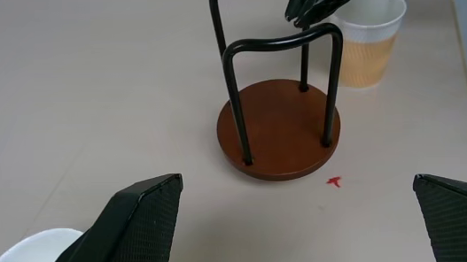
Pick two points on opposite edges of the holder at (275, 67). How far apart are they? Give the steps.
Real size ~ 7.3 cm
Opposite edges: (223, 71), (340, 64)
Size in the image = sqrt((340 - 223)**2 + (71 - 64)**2) = 117 px
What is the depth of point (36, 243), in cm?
22.8
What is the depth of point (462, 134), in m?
0.33
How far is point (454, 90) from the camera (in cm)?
36.4
